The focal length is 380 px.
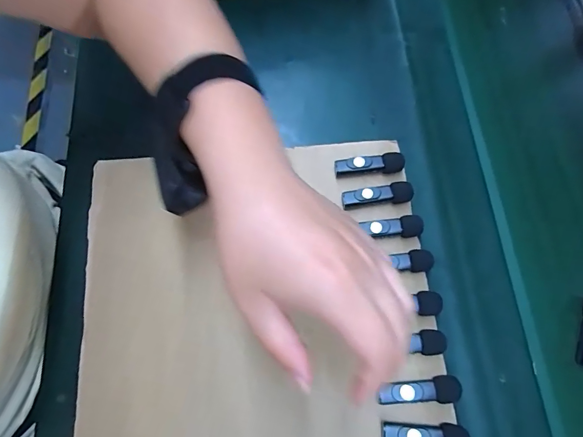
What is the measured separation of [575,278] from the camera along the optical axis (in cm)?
35.6

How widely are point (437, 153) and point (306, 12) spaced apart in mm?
222

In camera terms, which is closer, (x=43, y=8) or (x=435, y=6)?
(x=43, y=8)

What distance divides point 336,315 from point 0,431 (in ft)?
1.004

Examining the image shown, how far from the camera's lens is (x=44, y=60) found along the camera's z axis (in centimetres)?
123.7

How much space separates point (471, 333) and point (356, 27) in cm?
33.9

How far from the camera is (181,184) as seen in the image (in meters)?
0.252

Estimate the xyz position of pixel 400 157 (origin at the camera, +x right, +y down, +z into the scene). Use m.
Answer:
(0.103, -0.057, 0.360)

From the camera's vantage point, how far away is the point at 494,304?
12.90 inches

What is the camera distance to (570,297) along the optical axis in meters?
0.351

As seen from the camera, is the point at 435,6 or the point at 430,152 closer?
the point at 430,152

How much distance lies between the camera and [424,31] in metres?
0.426

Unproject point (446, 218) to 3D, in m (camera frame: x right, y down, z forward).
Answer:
(0.146, 0.000, 0.357)

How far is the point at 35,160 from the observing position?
0.431 meters

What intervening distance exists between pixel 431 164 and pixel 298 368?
0.255m

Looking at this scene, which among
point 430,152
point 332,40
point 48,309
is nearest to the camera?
point 48,309

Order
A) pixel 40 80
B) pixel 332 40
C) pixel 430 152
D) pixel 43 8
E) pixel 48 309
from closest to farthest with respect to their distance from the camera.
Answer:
pixel 43 8 < pixel 48 309 < pixel 430 152 < pixel 332 40 < pixel 40 80

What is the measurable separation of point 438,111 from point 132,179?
12.38 inches

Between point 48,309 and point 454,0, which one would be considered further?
point 454,0

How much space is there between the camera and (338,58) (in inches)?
16.23

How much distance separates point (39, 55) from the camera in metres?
1.241

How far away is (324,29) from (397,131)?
150 mm

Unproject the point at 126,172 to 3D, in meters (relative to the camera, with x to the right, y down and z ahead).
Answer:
(-0.160, -0.045, 0.369)
